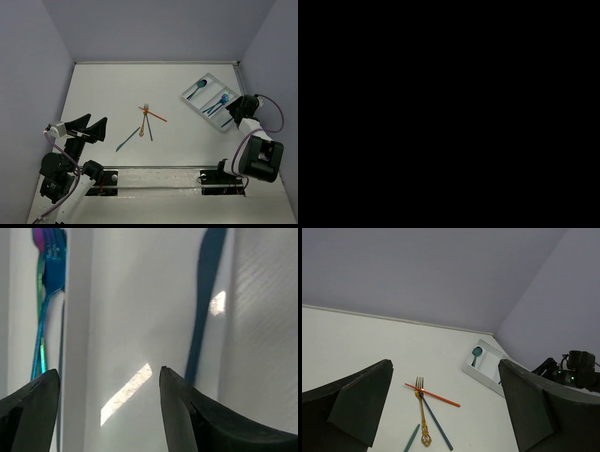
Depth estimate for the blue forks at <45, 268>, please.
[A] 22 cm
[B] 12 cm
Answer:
A
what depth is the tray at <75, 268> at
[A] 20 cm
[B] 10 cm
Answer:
A
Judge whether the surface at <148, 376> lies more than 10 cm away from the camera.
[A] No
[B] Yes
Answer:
B
